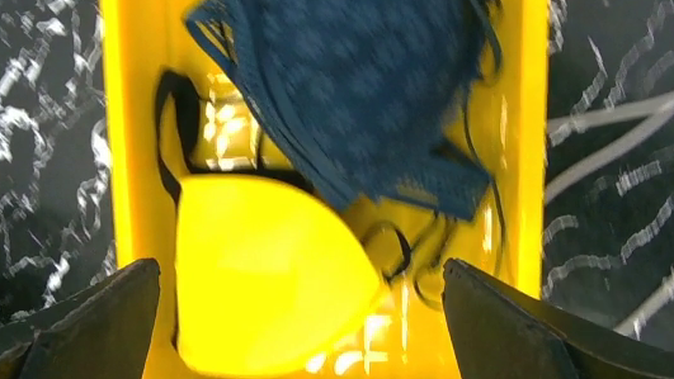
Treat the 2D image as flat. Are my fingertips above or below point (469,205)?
Below
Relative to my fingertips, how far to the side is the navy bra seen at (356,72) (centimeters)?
Right by 2.8 cm
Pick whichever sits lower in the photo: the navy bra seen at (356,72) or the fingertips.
The fingertips
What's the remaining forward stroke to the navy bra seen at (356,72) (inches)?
5.0 in
